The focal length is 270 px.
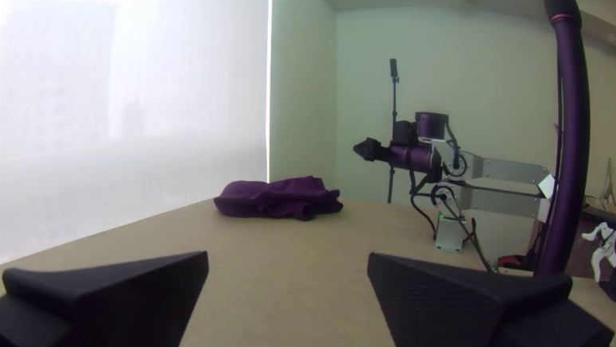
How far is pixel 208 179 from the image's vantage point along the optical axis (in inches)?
39.10

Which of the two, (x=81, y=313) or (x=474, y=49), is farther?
(x=474, y=49)

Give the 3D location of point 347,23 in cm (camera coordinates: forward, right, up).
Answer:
(177.3, 30.4, 109.1)

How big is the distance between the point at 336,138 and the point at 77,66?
171.4 centimetres

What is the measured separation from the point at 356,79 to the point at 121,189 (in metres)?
1.631

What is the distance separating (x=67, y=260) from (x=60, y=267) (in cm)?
2.0

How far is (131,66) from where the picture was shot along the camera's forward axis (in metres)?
0.632

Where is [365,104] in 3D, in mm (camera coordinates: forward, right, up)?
(1835, 399, 477)

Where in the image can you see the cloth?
[277,199]

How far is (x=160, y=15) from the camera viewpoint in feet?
2.216

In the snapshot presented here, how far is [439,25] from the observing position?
1424 millimetres

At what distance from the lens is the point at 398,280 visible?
84mm

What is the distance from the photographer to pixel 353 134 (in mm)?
1923

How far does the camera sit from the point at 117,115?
62.2 centimetres

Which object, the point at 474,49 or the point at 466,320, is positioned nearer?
the point at 466,320

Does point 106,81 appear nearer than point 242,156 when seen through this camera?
Yes

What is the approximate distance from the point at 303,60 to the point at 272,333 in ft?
4.943

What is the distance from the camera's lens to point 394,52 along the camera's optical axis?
1.640m
